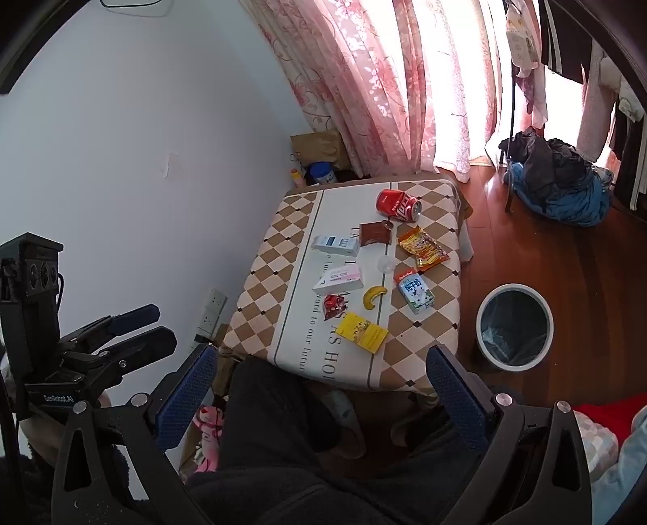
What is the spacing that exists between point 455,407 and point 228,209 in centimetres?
111.3

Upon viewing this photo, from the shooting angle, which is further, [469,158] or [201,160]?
[469,158]

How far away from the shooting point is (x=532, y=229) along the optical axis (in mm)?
844

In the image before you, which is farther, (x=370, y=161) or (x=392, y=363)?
(x=370, y=161)

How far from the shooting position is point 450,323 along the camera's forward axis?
442 mm

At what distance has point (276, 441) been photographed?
0.387m

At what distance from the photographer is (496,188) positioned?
1.030 metres

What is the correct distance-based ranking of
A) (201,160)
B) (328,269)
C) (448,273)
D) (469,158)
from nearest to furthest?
(448,273)
(328,269)
(201,160)
(469,158)

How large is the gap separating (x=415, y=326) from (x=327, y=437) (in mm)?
382

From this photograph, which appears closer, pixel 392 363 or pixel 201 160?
pixel 392 363

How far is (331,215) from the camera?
721 mm

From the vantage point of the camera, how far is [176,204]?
794 mm

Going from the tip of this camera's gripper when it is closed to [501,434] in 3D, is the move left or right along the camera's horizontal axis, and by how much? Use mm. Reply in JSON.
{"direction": "right", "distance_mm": 54}

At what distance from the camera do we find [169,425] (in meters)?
0.065

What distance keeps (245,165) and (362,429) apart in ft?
4.074

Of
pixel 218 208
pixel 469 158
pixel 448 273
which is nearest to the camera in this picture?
pixel 448 273

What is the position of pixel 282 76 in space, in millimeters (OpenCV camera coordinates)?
(-204, -1057, 1006)

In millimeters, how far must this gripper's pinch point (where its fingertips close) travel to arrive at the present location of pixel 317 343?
419

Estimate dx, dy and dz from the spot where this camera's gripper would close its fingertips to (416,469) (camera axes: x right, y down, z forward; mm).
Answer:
(151, 273, 158)

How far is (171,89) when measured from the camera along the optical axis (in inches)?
25.36

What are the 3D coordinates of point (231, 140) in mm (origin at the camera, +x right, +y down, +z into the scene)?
(-417, -622, 985)

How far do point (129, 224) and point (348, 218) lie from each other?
71.0 centimetres

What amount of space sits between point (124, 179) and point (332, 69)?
864 mm

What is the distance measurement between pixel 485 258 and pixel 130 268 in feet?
4.430

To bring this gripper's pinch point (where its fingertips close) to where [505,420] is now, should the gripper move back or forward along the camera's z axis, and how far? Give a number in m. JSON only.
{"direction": "back", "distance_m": 0.075}

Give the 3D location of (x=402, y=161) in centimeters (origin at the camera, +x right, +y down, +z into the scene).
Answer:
(42.3, -59.0, 115.5)

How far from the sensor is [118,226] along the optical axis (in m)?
0.598
